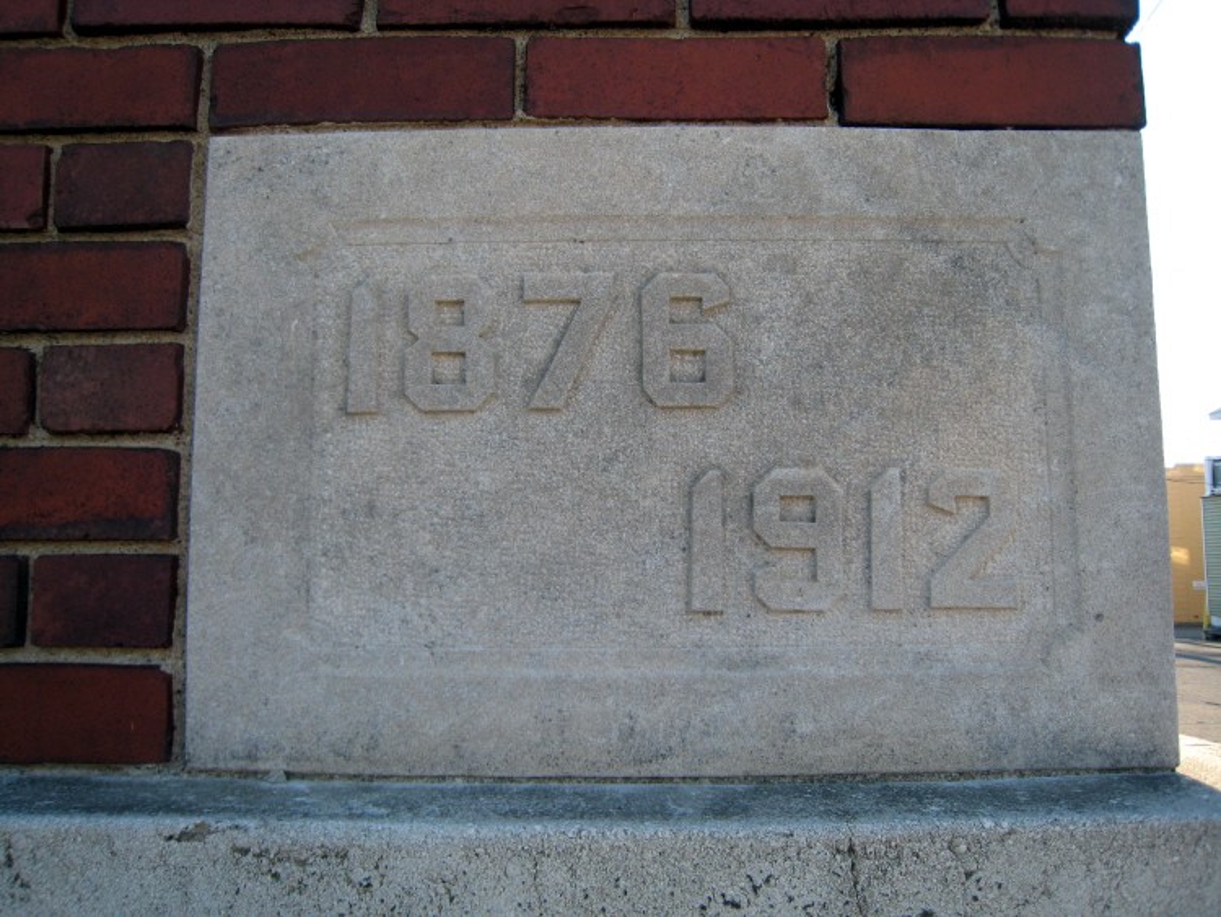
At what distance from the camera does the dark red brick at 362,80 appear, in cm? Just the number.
97
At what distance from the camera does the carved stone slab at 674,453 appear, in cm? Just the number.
94
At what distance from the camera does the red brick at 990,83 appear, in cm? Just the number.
96
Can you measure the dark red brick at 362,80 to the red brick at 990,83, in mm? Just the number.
427
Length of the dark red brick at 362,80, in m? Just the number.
0.20
